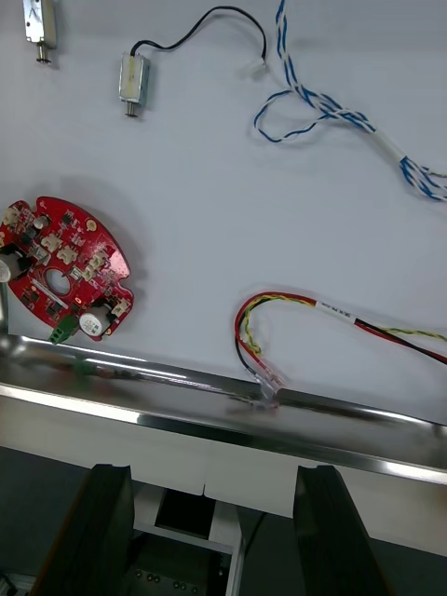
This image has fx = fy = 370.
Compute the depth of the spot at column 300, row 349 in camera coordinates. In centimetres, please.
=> 22.3 cm.
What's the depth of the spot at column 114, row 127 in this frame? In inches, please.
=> 7.7 in.
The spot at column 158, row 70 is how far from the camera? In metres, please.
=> 0.183 m.
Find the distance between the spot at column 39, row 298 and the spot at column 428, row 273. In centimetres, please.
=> 23.2 cm.
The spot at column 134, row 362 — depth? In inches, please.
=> 9.6 in.
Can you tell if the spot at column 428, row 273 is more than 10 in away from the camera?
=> No.
